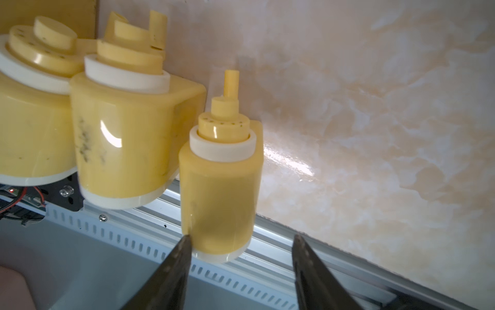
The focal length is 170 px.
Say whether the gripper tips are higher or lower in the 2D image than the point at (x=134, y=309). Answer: higher
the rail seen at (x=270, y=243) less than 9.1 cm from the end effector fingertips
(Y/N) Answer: N
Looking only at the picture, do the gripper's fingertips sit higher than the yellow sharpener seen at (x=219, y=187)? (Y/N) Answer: N
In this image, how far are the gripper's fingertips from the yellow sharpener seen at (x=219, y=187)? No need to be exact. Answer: 4 cm
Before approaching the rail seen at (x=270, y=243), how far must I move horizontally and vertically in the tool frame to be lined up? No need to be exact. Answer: 3 cm right and 10 cm down
